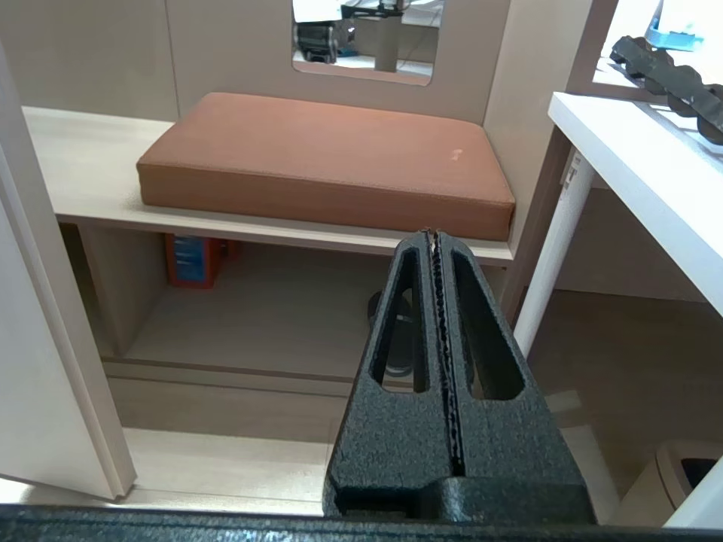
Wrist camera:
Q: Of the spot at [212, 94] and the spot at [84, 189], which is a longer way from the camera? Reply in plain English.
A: The spot at [212, 94].
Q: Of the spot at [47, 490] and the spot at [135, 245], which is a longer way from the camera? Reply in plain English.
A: The spot at [135, 245].
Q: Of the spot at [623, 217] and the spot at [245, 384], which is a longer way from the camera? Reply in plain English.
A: The spot at [623, 217].
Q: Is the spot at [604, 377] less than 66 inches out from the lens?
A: yep
